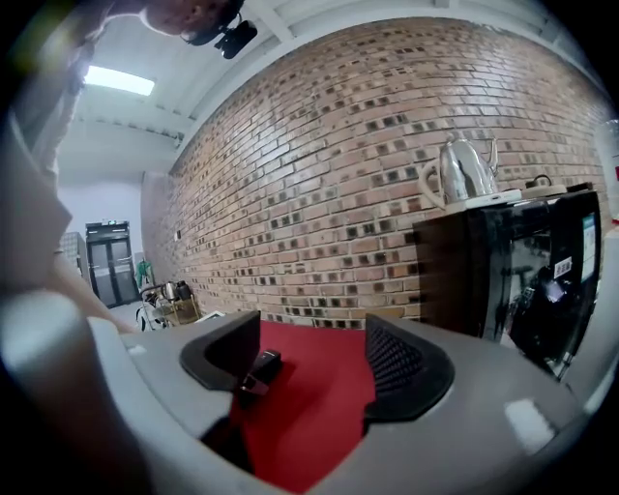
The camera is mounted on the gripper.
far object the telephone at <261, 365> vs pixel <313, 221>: Pixel <313, 221>
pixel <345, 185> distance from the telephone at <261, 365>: 644mm
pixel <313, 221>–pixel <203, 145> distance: 1363mm
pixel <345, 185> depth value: 561mm
